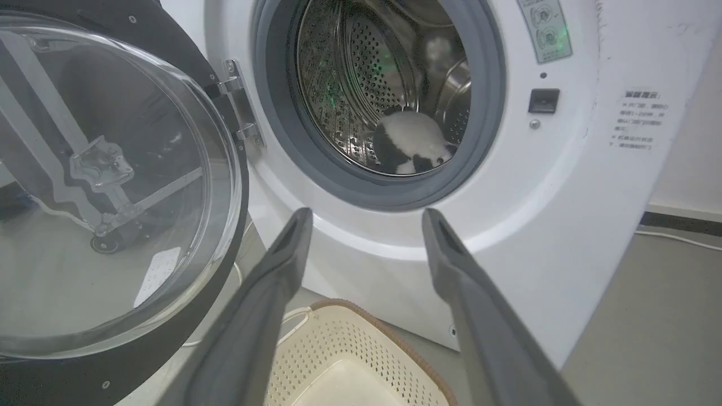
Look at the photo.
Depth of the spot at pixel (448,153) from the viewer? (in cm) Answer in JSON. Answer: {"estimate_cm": 54.8}
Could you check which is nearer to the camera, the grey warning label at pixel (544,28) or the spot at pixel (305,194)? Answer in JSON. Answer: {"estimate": "grey warning label at pixel (544,28)"}
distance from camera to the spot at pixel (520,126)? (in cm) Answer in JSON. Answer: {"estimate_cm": 26.7}
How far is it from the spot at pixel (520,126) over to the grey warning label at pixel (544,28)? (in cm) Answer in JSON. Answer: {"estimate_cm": 8.3}
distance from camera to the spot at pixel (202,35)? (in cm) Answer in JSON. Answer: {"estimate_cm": 39.2}
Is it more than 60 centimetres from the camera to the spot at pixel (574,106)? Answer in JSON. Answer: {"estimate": false}
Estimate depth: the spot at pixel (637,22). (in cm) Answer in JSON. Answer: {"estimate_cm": 17.5}
